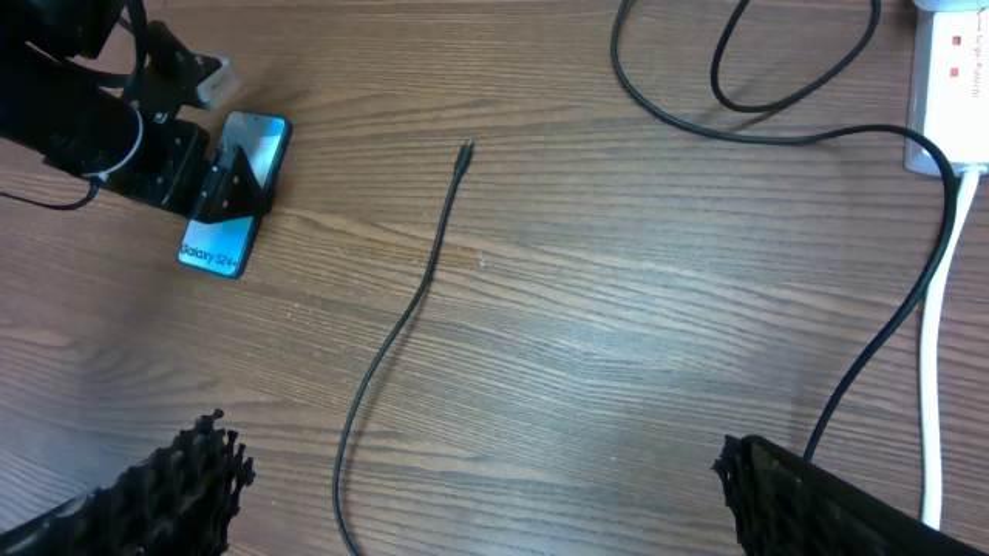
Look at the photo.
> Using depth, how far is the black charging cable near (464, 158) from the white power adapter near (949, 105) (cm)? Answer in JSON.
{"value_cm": 33.0}
